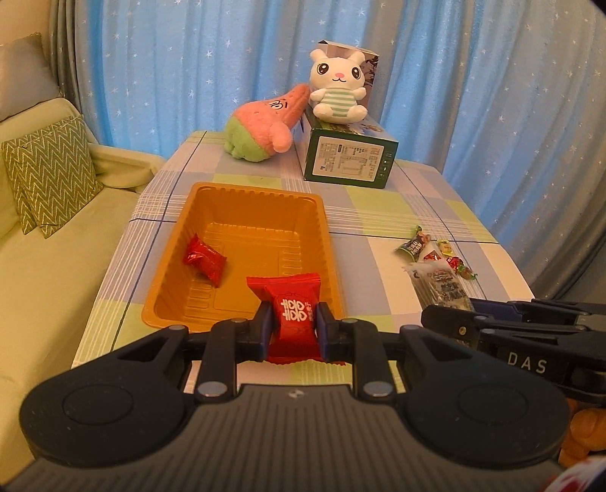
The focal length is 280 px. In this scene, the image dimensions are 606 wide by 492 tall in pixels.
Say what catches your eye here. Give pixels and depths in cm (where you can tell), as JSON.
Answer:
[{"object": "orange tray", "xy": [242, 197], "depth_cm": 45.8}, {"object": "green box", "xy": [350, 161], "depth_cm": 61.0}, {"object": "pink plush", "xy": [269, 123], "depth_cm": 60.6}, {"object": "zigzag cushion", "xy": [49, 170]}, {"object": "red snack packet", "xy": [290, 310], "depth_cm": 14.3}, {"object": "white bunny plush", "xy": [337, 91], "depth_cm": 54.4}]

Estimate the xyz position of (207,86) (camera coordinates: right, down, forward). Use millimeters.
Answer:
(-319, -554, 879)

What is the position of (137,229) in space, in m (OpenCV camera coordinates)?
(-0.270, -0.017, 0.431)

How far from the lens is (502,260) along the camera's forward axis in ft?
1.737

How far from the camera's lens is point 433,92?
76.3 cm

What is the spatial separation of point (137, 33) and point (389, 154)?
1.081 metres

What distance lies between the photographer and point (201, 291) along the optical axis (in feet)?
1.200

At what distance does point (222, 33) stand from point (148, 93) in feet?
1.478

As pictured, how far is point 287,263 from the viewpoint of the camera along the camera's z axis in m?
0.435

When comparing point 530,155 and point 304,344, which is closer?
point 304,344

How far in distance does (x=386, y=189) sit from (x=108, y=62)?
4.077 ft

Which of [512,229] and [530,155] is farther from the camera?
[512,229]

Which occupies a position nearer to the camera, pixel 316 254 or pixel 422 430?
pixel 422 430

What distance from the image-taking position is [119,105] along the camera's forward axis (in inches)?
39.25

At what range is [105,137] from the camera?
110.6 centimetres

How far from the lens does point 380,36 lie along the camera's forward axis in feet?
2.078

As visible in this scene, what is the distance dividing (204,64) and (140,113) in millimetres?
419

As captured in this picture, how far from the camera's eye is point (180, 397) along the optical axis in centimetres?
5.4
